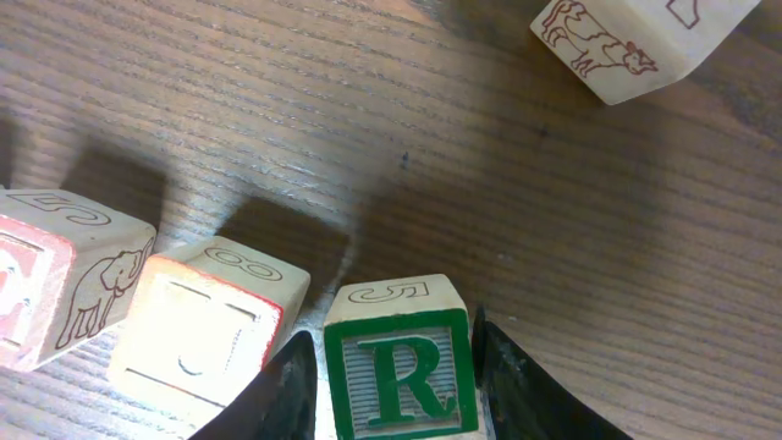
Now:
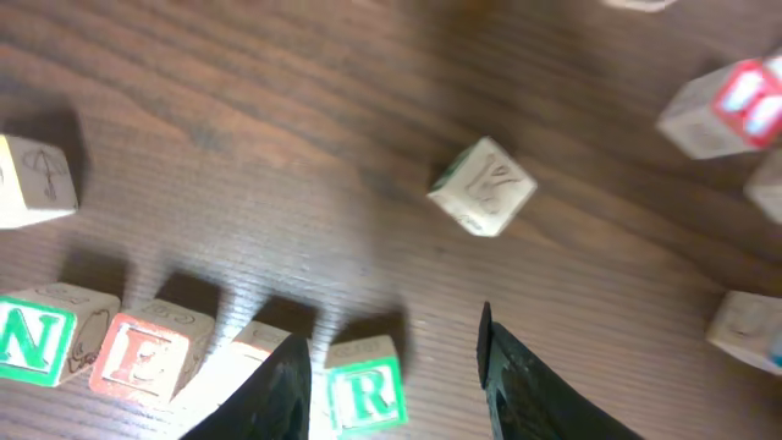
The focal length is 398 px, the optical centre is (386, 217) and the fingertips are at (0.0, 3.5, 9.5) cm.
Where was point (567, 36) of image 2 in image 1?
out of view
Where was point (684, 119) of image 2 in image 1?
out of view
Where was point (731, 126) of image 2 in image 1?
out of view
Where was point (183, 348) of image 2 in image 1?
[64, 262]
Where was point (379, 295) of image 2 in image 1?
[430, 204]
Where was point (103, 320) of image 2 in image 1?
out of view
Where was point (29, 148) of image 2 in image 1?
out of view
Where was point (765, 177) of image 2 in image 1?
out of view
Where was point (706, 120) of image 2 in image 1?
out of view
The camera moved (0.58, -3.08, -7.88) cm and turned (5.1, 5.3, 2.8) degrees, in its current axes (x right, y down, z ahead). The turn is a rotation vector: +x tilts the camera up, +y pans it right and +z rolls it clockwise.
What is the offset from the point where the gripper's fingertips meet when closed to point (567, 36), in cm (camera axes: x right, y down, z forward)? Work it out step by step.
Same point in image 1: out of view, so can't triangulate
Depth by eye ≈ 19.8 cm
Right of the camera ≈ 9.1 cm
Down from the camera ≈ -9.2 cm
From the fingertips = (right, down, depth) − fingertips = (9.1, -9.2, 19.8) − (0.0, 3.5, 9.5) = (9.1, -12.7, 10.3) cm
Between the fingers? no
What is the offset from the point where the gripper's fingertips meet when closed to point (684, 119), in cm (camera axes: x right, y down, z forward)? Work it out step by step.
Same point in image 1: out of view, so can't triangulate
Depth by eye ≈ 18.7 cm
Right of the camera ≈ 14.2 cm
Down from the camera ≈ -4.7 cm
From the fingertips = (right, down, depth) − fingertips = (14.2, -4.7, 18.7) − (0.0, 3.5, 9.5) = (14.2, -8.2, 9.2) cm
Between the fingers? no
